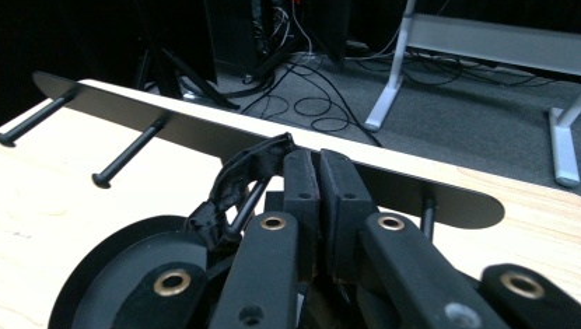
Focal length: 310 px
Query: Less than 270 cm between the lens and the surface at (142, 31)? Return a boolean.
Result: true
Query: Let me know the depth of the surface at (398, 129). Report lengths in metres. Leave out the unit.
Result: 1.408
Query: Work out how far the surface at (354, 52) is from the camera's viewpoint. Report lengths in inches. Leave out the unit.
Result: 75.7
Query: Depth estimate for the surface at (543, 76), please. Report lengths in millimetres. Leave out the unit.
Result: 1638
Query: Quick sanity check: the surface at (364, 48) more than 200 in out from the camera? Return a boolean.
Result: false
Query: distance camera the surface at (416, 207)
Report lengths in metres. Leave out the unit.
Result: 0.125
